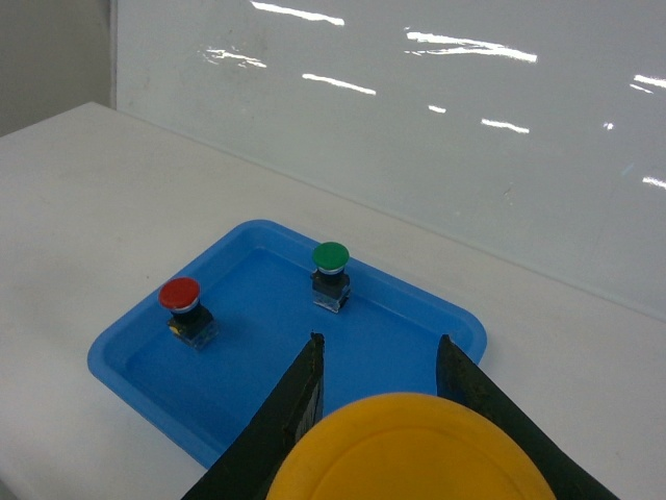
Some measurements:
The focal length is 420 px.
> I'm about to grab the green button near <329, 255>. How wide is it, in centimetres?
3.7 centimetres
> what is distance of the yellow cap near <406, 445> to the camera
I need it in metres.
0.062 metres
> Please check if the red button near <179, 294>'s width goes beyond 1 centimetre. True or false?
true
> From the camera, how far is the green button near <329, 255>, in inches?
16.7 inches
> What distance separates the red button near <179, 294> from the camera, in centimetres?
38.7 centimetres
